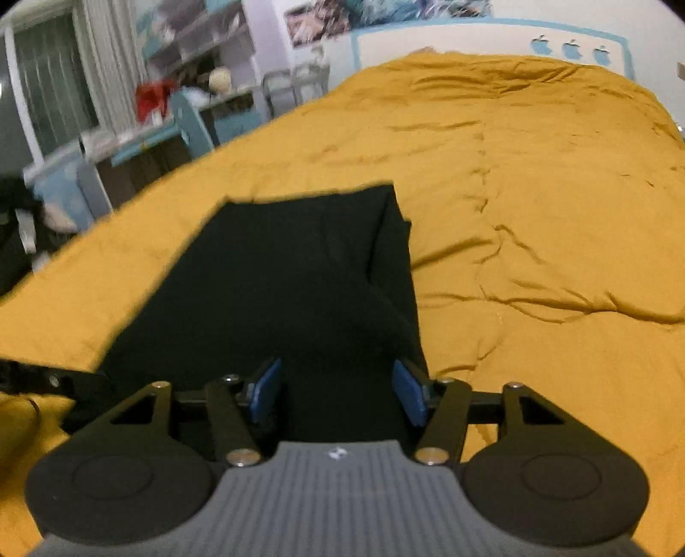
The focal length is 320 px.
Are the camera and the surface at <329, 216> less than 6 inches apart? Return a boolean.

false

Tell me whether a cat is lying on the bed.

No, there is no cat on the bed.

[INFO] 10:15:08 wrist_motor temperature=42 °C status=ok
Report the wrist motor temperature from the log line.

42 °C

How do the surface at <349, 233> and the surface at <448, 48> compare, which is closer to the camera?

the surface at <349, 233>

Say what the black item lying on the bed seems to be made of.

It seems to be made of soft fabric.

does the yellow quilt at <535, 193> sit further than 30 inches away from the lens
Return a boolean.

false

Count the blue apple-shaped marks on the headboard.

There are three blue apple-shaped marks on the headboard.

